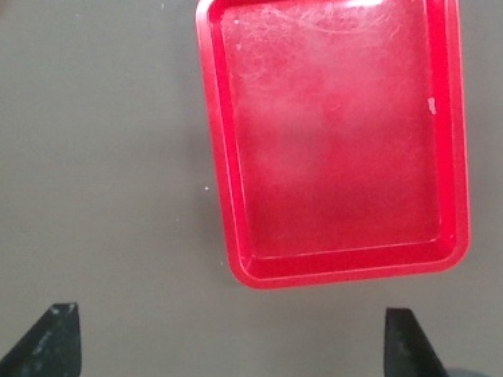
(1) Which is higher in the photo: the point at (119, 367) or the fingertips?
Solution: In the photo, the fingertips appear higher than the point at (119, 367).
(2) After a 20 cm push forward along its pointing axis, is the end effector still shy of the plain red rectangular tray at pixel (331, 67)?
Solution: yes
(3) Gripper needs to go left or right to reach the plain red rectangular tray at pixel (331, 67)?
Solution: It's right for the plain red rectangular tray at pixel (331, 67).
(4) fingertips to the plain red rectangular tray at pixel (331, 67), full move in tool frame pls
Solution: The TCP reaches the plain red rectangular tray at pixel (331, 67) after a tool-frame translation of 7.9 cm to the right, 8.0 cm up and 40.4 cm forward.
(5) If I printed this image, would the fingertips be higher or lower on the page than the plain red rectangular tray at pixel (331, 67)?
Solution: The fingertips are lower in the image.
